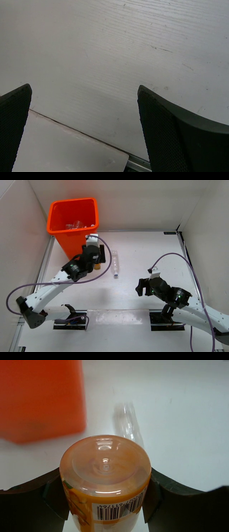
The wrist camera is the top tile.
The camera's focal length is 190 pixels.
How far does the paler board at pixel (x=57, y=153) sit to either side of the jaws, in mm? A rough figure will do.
47 mm to the left
